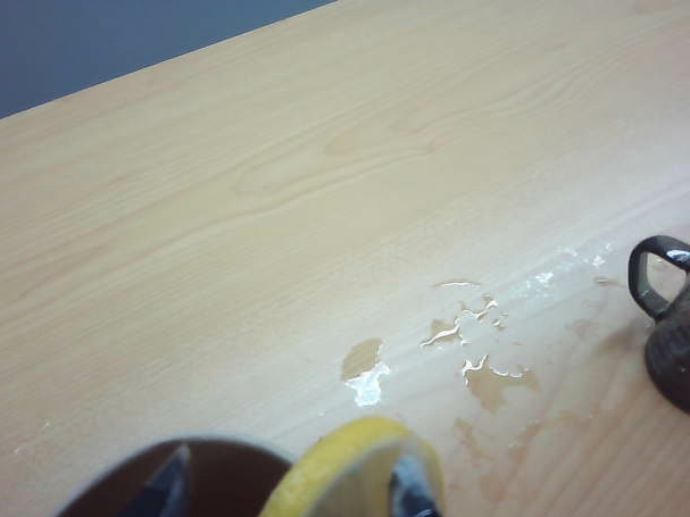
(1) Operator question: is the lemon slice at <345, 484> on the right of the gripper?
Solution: Yes
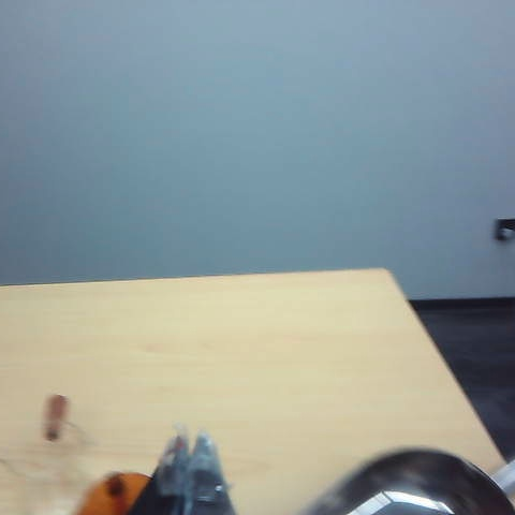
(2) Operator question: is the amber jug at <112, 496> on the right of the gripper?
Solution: No
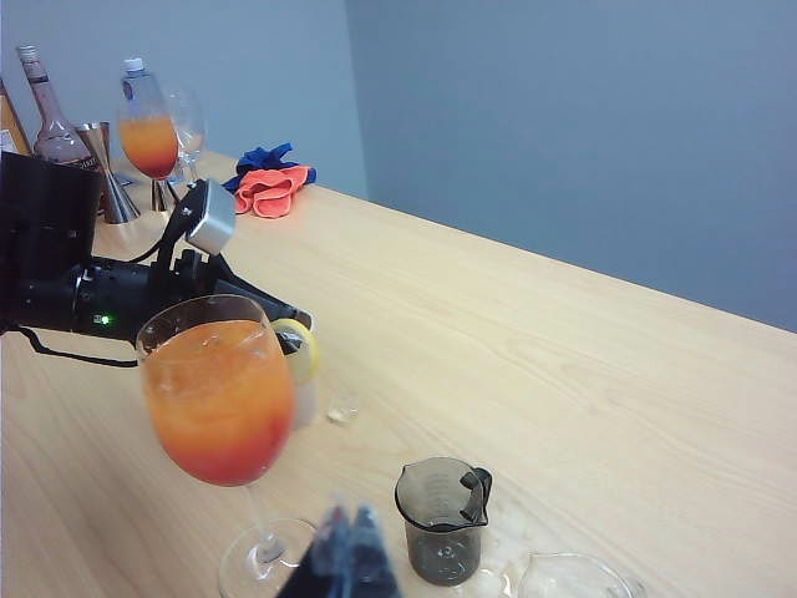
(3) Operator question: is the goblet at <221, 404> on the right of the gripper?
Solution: No
